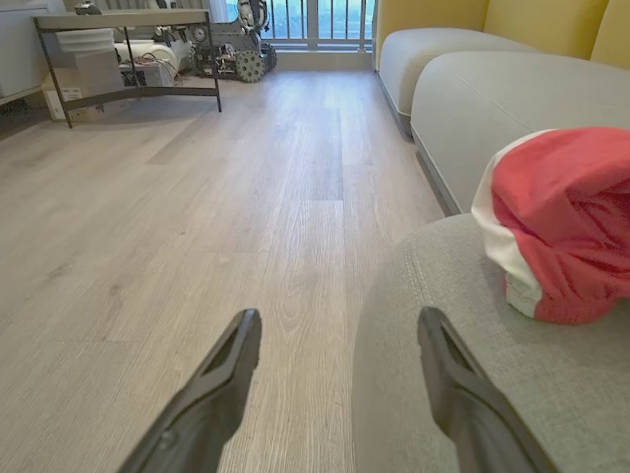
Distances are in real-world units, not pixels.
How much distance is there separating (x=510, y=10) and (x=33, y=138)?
2352 millimetres

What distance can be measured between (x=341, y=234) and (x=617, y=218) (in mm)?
858

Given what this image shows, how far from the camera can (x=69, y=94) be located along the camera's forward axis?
1976 mm

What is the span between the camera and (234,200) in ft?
4.070

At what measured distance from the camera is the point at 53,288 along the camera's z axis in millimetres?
883

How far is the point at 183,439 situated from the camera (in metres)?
0.077

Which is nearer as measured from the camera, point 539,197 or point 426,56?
point 539,197

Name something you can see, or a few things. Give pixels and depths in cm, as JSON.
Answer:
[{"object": "red garment", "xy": [624, 216], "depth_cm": 19.0}]

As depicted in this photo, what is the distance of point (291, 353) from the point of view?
2.266ft

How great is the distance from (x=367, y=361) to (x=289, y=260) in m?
0.637

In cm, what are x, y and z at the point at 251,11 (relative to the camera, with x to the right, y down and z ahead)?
(-43.7, -156.8, 288.8)

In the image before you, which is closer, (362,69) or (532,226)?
(532,226)

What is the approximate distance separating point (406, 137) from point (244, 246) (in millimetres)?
1057

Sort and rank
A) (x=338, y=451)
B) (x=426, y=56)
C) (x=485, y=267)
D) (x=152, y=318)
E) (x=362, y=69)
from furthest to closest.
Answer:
1. (x=362, y=69)
2. (x=426, y=56)
3. (x=152, y=318)
4. (x=338, y=451)
5. (x=485, y=267)

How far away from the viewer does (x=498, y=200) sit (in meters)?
0.244

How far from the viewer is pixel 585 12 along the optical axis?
4.551 ft

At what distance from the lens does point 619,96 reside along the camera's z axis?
742 mm

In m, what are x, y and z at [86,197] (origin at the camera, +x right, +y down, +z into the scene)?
(-0.710, -0.118, 1.285)
